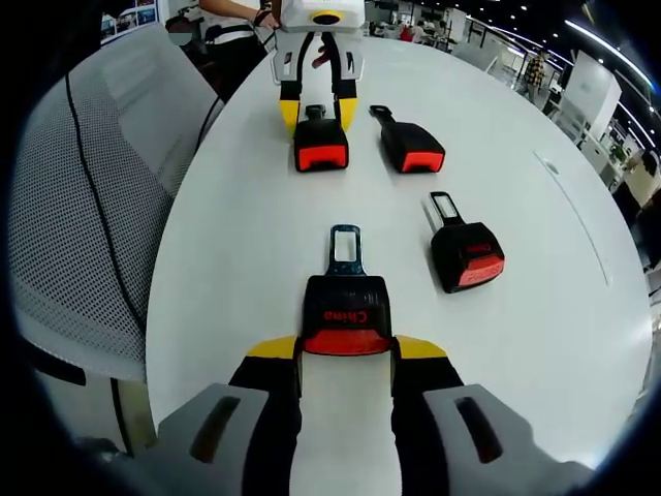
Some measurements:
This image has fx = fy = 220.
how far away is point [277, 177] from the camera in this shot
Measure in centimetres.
Around 20.4 centimetres.
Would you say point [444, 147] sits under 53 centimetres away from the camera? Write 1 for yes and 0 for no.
1
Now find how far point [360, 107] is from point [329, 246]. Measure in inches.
Somewhere around 10.1 inches.
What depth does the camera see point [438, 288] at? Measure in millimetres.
Somewhere near 148 millimetres.
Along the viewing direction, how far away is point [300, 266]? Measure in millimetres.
Maybe 155 millimetres.
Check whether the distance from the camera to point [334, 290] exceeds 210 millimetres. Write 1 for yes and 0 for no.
0
